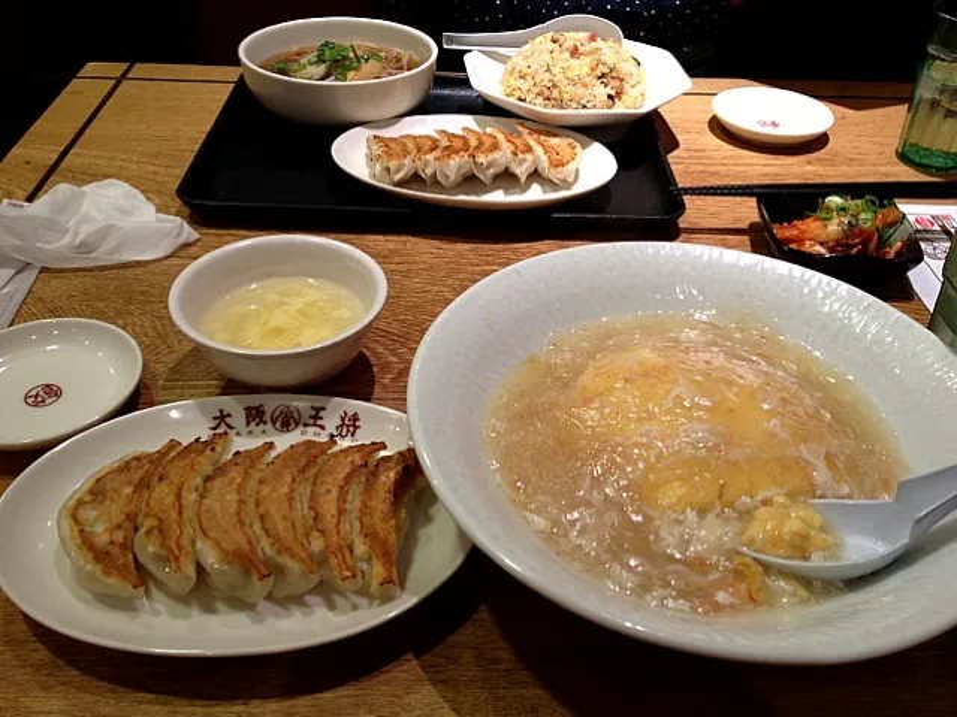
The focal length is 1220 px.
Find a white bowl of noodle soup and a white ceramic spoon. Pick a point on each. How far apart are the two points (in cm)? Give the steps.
White bowl of noodle soup: at (338, 93), depth ≈ 101.5 cm
White ceramic spoon: at (531, 33), depth ≈ 116.6 cm
Difference in the image plane ≈ 19.0 cm
Depth difference = 116.6 - 101.5 = 15.1 cm
Straight-line distance = √(difference in the image plane² + depth difference²) = √(19.0² + 15.1²) = 24.3 cm
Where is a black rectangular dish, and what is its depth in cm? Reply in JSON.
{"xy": [329, 197], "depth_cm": 97.6}
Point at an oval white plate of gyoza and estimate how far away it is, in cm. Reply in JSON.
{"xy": [476, 187], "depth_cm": 98.0}
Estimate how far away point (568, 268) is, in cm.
79.5
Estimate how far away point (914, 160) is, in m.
1.063
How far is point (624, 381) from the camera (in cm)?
74.3
